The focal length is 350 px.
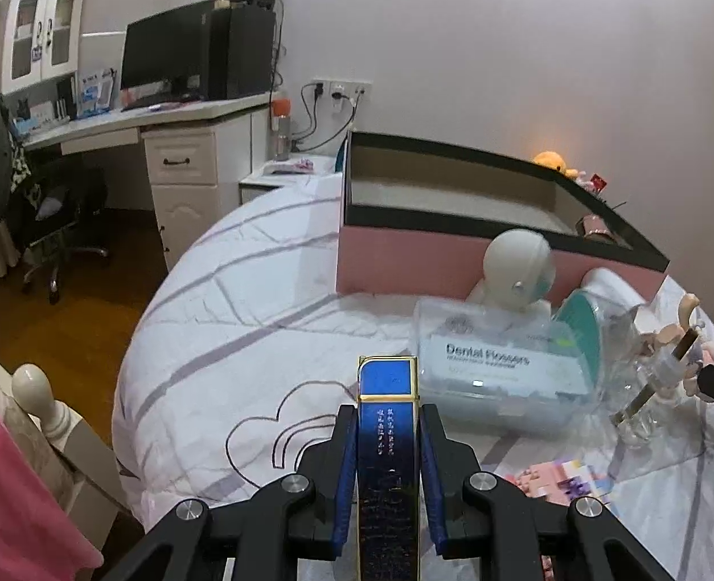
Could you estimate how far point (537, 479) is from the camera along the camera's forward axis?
0.336ft

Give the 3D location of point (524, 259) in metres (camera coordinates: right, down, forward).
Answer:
(0.089, -0.018, 0.173)

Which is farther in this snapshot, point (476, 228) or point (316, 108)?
point (316, 108)

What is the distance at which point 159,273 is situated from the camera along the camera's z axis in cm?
142.1

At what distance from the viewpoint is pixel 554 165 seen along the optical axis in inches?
43.69

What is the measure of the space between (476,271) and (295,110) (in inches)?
55.31

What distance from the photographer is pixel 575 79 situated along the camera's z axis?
1.020 m

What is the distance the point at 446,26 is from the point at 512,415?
1441mm

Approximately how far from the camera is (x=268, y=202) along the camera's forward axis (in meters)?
0.330

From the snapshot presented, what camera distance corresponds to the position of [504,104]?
117.0cm

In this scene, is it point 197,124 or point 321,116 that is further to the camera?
point 321,116

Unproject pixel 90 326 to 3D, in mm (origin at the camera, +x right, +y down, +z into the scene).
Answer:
(-1087, 114, 1118)

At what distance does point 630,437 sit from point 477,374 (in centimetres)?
11.2

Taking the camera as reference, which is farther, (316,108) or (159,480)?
(316,108)

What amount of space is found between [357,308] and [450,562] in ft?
0.483

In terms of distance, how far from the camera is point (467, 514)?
6.3 centimetres

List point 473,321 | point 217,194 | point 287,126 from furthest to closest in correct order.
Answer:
point 287,126
point 217,194
point 473,321

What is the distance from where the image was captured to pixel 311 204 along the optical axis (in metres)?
0.332

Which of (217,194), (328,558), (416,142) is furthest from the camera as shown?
(217,194)

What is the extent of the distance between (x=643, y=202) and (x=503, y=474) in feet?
5.653

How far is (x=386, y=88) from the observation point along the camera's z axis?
1241 mm

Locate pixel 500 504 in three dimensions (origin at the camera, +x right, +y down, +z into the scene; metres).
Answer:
(0.030, 0.046, 0.061)

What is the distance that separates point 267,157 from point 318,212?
46.42 inches
